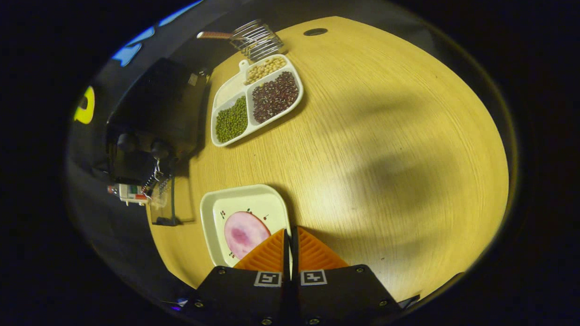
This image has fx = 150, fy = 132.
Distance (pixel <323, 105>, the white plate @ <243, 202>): 6.3 in
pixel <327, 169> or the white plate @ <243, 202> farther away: the white plate @ <243, 202>
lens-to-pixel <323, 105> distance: 6.1 in
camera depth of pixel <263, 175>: 6.7 in
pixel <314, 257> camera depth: 3.4 in
